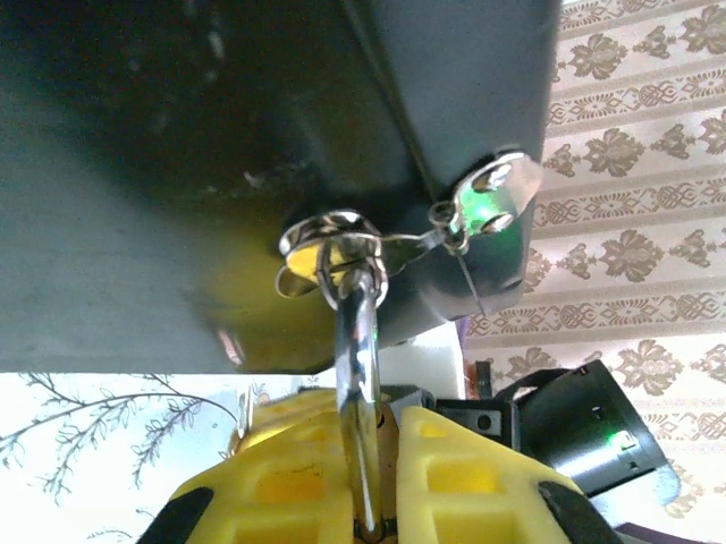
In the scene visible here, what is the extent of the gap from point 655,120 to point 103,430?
68.7cm

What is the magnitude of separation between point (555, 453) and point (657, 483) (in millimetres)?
46

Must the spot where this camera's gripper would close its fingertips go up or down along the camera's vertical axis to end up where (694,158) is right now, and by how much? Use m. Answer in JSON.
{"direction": "up", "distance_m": 0.181}

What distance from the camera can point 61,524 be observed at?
124 millimetres

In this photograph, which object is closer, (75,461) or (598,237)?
(75,461)

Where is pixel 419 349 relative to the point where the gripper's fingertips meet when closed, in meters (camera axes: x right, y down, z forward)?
(0.022, 0.001, 0.108)

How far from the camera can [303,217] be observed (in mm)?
70

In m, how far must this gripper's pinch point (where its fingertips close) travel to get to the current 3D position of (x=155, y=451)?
0.106

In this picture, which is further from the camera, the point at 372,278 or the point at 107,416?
the point at 107,416

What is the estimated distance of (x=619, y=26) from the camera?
0.605 meters

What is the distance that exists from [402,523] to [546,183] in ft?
2.045

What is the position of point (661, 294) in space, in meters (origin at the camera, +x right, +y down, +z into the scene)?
(0.371, 0.027, 0.550)

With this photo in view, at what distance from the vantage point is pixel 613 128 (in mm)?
592

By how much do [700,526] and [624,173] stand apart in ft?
1.424

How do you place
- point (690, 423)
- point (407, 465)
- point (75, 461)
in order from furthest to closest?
point (690, 423) > point (75, 461) > point (407, 465)

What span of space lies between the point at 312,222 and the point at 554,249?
58.6cm

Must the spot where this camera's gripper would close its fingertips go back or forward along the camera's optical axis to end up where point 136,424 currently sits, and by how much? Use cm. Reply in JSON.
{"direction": "forward", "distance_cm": 5.8}

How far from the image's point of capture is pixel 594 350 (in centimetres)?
56.4

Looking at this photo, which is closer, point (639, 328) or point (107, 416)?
point (107, 416)

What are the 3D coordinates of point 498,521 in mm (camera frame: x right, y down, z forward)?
(18, 34, 60)

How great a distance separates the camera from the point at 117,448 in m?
0.143

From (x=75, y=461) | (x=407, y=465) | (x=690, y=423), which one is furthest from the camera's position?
(x=690, y=423)

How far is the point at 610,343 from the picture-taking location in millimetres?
560

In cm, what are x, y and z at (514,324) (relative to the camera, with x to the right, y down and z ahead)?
(19.9, 7.0, 59.5)

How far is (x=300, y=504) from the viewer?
0.060 m

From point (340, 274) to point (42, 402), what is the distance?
0.107 meters

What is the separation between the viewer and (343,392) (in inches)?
2.54
